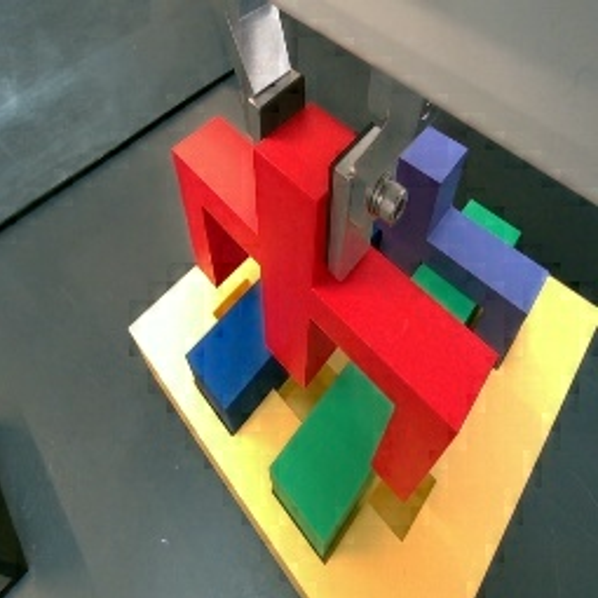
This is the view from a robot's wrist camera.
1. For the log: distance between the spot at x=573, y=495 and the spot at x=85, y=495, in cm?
Around 33 centimetres, point to point.
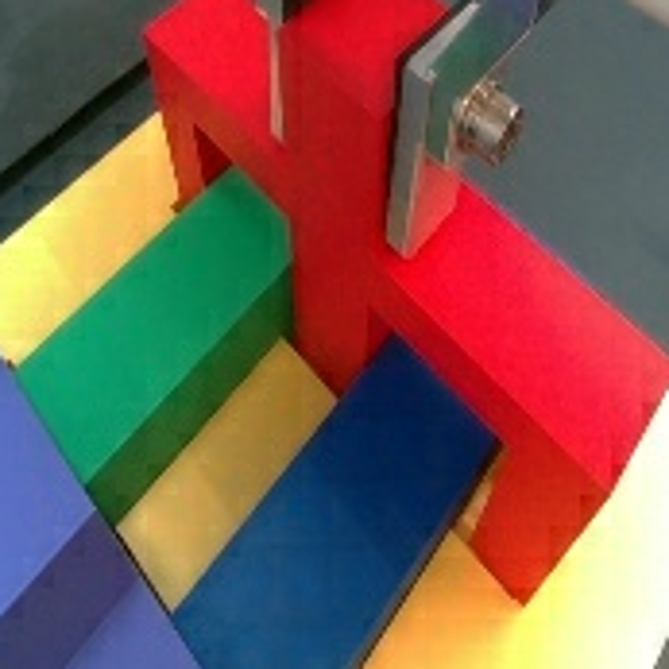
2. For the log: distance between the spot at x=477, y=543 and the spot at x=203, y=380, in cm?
Around 9 centimetres, point to point.
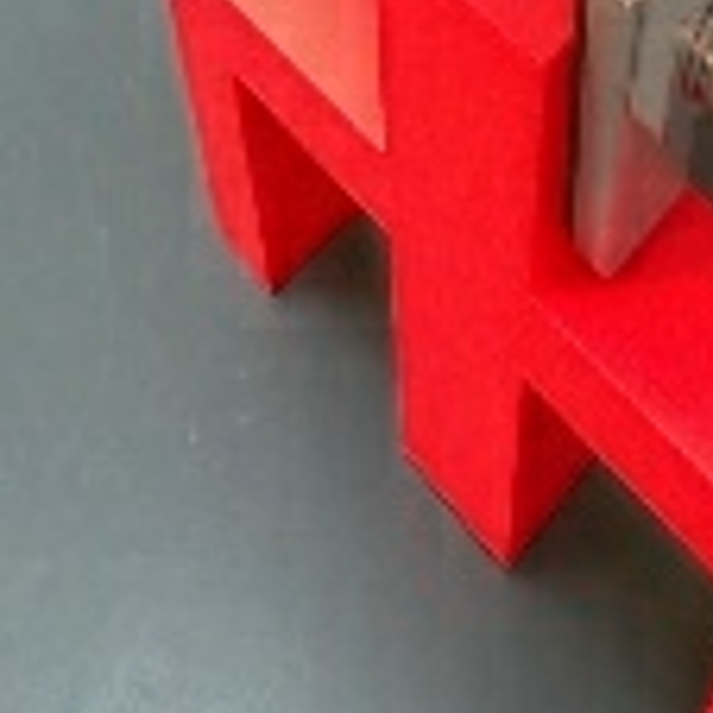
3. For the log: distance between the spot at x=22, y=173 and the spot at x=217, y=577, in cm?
Around 10 centimetres, point to point.
